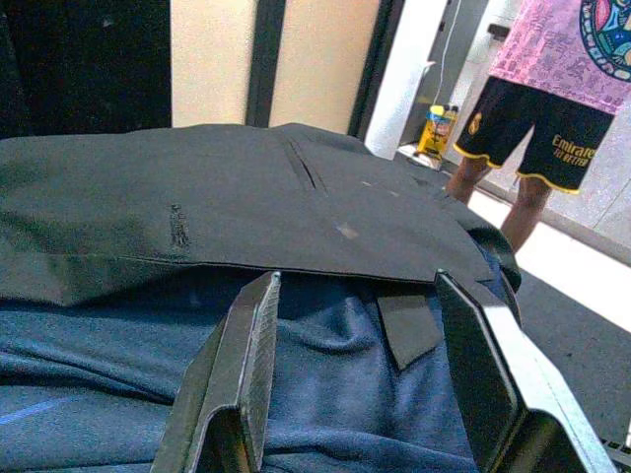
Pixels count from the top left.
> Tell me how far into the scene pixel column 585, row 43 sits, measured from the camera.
88.4 cm
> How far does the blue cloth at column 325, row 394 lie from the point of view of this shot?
14.0 cm
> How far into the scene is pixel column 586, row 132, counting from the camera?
94.5 cm
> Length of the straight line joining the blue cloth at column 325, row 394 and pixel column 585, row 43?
106.1 cm
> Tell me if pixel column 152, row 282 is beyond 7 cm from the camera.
yep
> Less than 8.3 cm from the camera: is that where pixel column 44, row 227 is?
nope
